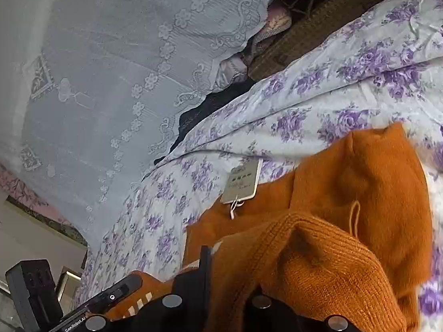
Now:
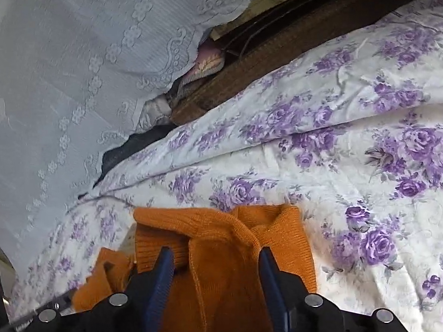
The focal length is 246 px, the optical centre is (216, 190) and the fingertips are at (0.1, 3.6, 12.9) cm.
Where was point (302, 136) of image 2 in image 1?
[392, 73]
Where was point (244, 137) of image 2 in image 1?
[342, 77]
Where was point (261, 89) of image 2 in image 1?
[344, 38]
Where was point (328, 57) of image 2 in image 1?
[397, 9]
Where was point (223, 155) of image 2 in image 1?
[323, 94]
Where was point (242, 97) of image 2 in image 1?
[328, 46]
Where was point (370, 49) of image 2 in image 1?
[430, 3]
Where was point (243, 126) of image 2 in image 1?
[339, 67]
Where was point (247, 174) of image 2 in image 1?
[350, 107]
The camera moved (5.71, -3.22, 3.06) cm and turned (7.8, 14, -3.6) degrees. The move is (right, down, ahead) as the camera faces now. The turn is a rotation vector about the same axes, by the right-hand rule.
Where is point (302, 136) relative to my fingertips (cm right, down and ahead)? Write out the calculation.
Same point in image 1: (392, 73)
Lens distortion: too large to triangulate
Depth by eye ≈ 19.5 cm
Right of the camera ≈ 7.2 cm
Down from the camera ≈ -4.5 cm
From the fingertips = (right, down, depth) - fingertips = (7.2, -4.5, 19.5) - (0.1, 3.6, 12.9) = (7.1, -8.1, 6.6) cm
Is that point where the fingertips would close? no
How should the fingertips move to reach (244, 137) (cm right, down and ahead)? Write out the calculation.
Same point in image 1: (342, 77)
Lens distortion: too large to triangulate
Depth by eye ≈ 23.3 cm
Right of the camera = (x - centre x) · depth / focal length = (244 - 216) · 23.3 / 246 = 2.7 cm
Down from the camera = (y - centre y) · depth / focal length = (137 - 190) · 23.3 / 246 = -5.0 cm
From the fingertips = (right, down, depth) - fingertips = (2.7, -5.0, 23.3) - (0.1, 3.6, 12.9) = (2.6, -8.6, 10.4) cm
Is that point where the fingertips would close? no
